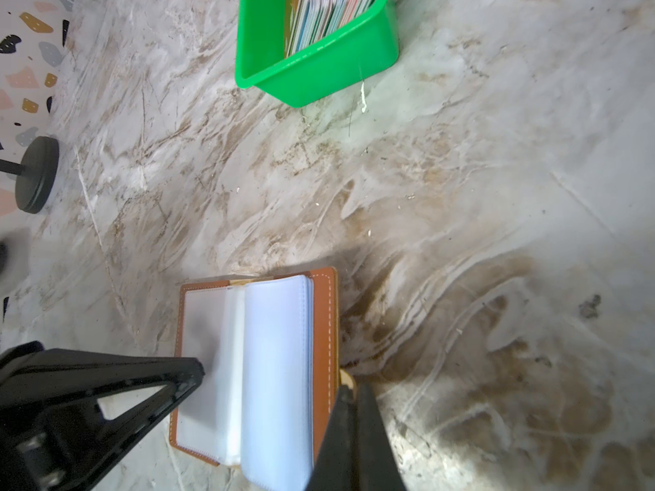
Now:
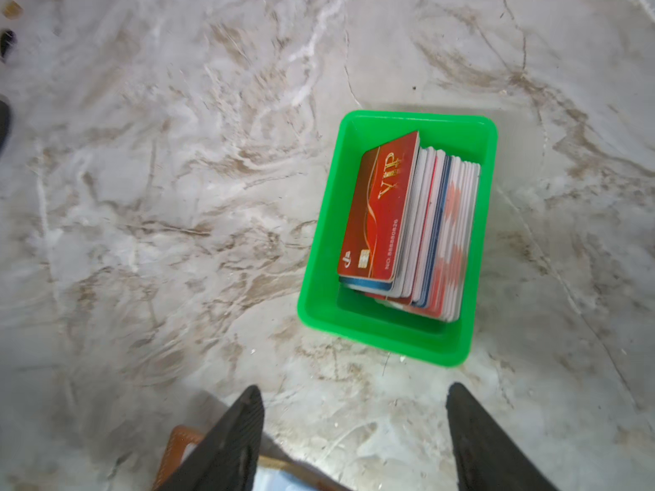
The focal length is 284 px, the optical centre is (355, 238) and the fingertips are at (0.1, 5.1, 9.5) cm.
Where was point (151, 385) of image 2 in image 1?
[170, 265]
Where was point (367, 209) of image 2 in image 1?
out of view
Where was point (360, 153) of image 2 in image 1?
out of view
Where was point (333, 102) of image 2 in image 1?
out of view
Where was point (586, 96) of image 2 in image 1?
out of view
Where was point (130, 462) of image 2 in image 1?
[166, 333]
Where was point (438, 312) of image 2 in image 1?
out of view
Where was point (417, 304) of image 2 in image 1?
[339, 1]
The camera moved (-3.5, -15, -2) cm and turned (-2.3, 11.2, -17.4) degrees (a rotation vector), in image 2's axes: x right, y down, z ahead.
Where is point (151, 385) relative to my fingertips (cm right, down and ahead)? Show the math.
Same point in image 1: (170, 265)
Lens distortion: small
Without the rotation = (170, 265) rotated by (2.3, -11.2, 17.4) degrees = (81, 182)
Parallax in y = 182 − 385 = -203 px
Pixels from centre = 182 − 238 = -56 px
Depth = (focal length × move down − pixels from centre × move ahead) ÷ parallax = (284 × (-15) − (-56) × (-2)) ÷ (-203) = (-4260 − 112) ÷ (-203) = -4372 ÷ (-203) = 21.5 cm
Right of the camera ≈ -15.5 cm
Down from the camera ≈ 10.4 cm
From the fingertips = (right, down, depth) − fingertips = (-15.5, 10.4, 21.5) − (0.1, 5.1, 9.5) = (-15.6, 5.3, 12.0) cm
Between the fingers? no
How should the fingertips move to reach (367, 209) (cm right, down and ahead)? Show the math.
Same point in image 1: out of view, so can't triangulate
Depth ≈ 18.6 cm
Right of the camera = (x − centre x) × depth ÷ focal length = (367 − 355) × 18.6 ÷ 284 = 0.8 cm
Down from the camera = (y − centre y) × depth ÷ focal length = (209 − 238) × 18.6 ÷ 284 = -1.9 cm
From the fingertips = (right, down, depth) − fingertips = (0.8, -1.9, 18.6) − (0.1, 5.1, 9.5) = (0.7, -7.0, 9.1) cm
Between the fingers? no
